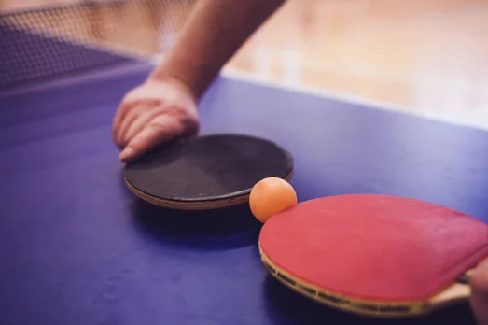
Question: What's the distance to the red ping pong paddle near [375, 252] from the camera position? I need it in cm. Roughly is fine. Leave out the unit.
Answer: 58

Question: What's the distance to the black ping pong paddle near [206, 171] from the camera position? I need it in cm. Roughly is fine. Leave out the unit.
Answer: 74

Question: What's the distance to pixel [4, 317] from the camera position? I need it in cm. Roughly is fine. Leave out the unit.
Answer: 58

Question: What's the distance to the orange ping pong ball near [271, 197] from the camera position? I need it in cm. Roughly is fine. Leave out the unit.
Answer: 66

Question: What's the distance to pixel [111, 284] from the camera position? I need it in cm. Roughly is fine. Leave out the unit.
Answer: 61

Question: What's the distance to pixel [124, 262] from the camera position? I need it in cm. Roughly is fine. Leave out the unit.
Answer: 64

